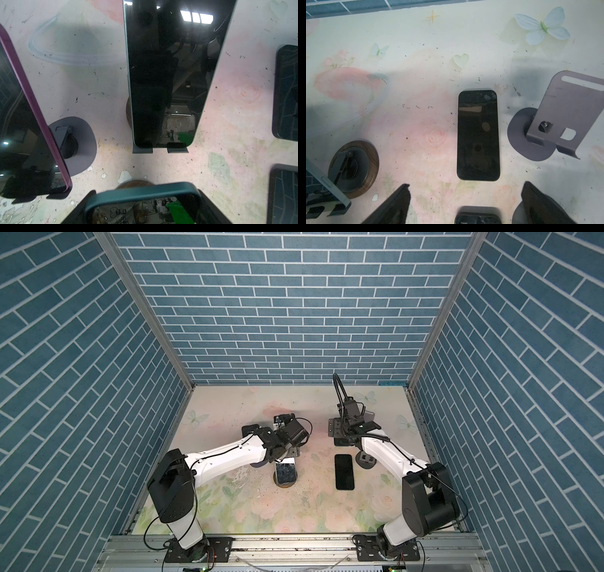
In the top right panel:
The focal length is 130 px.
what in-plane offset gets the end effector aligned with the empty grey stand at column 568, row 112 in the wrist cam view
Answer in a sentence.
=> That's 122mm right and 27mm up.
Looking at the gripper, is the flat phone at column 477, row 136 off to its left or its right? Answer in a sentence.
=> The answer is right.
Approach-axis distance from fingertips to the flat phone at column 477, row 136, please. Tell me briefly.
=> 122mm ahead.
